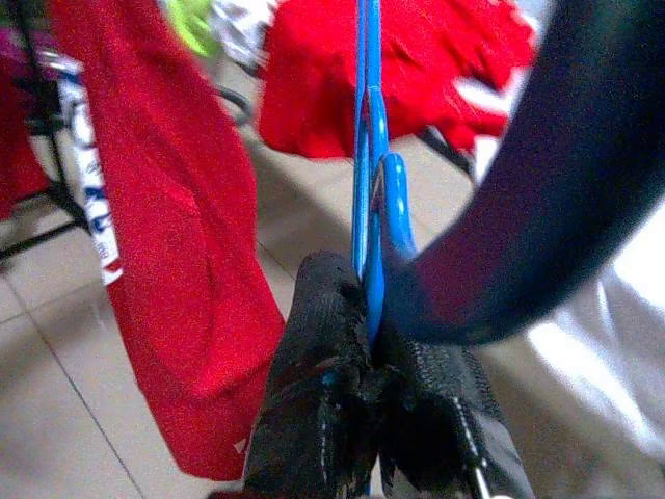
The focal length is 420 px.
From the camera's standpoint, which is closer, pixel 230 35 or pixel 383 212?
pixel 383 212

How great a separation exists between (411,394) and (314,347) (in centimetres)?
1.6

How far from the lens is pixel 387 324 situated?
68 mm

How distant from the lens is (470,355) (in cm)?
6.6

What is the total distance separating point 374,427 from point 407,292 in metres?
0.020

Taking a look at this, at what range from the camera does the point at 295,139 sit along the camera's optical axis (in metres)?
0.550

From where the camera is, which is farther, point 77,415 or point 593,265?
point 77,415

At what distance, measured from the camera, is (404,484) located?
2.52 inches

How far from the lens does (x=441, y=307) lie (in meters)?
0.061

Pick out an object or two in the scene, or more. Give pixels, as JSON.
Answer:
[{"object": "blue hanger", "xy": [365, 207]}]

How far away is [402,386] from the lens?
0.063 meters

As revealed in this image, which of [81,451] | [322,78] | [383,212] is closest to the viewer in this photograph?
[383,212]

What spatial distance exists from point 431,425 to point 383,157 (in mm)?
45

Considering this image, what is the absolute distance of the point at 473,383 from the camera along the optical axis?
6.5 cm

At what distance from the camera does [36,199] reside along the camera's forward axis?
95.8 cm

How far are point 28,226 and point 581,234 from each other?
1103mm

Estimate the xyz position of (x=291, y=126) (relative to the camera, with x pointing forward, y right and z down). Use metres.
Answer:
(0.541, -0.053, -0.153)

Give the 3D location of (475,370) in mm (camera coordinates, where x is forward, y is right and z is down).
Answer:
(66, 22, 20)
